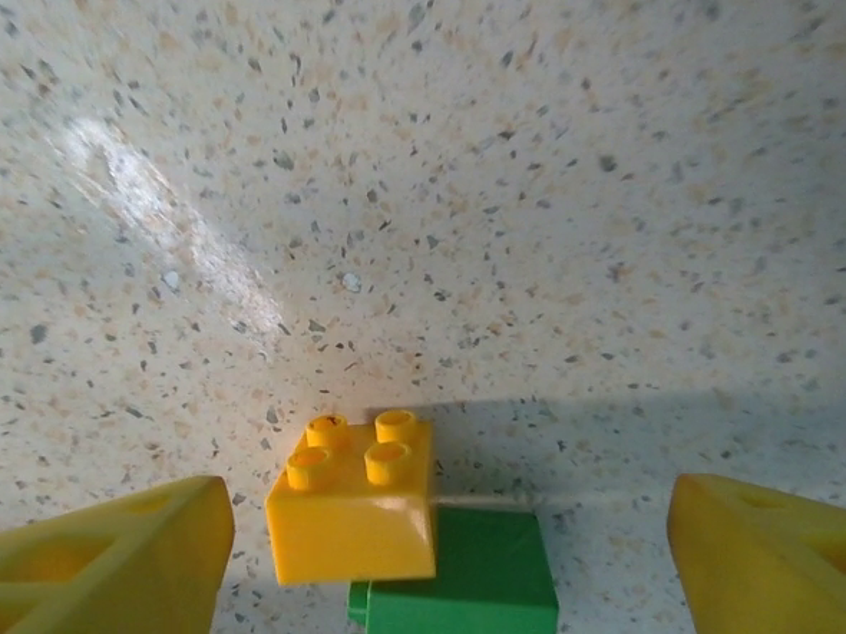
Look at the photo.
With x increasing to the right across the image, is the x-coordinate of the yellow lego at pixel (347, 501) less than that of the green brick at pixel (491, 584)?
yes
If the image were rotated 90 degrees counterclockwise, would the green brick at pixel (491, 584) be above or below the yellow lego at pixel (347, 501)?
above
